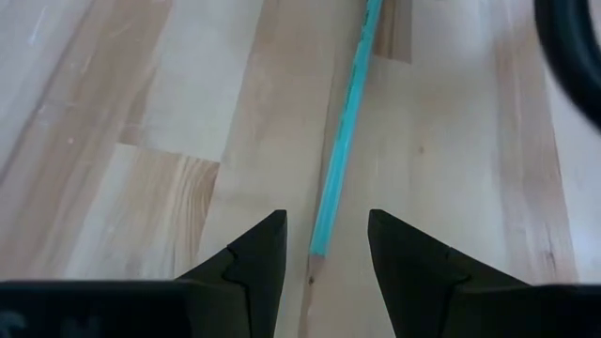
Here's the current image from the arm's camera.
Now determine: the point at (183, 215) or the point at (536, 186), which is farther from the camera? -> point at (536, 186)
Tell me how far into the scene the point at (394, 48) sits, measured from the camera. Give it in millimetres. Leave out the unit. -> 176
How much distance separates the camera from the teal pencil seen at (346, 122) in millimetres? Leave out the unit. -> 153
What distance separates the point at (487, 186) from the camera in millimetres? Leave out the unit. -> 156
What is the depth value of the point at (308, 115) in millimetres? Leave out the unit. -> 151
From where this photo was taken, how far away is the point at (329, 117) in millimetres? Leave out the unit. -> 152
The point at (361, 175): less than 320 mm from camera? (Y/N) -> Y
